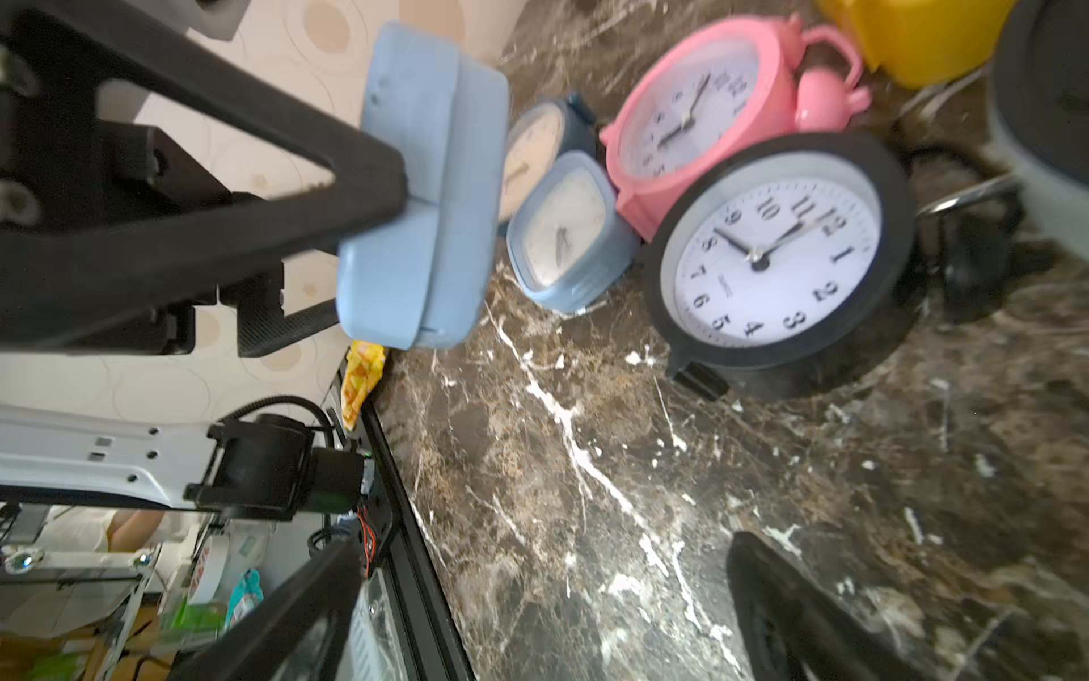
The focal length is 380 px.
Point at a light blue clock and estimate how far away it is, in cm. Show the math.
Position in the image: (572, 244)
Opposite edges: (527, 294), (612, 188)
Size in pixels = √((612 - 527)² + (294 - 188)²) = 136 px
True size ≈ 8.9 cm
Distance from the camera = focal length × true size / size in pixels = 380 × 8.9 / 136 = 24.9 cm
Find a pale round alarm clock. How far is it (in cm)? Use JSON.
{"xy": [720, 97], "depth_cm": 22.2}
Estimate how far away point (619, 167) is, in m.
0.244
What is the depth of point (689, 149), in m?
0.226
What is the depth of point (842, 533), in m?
0.144
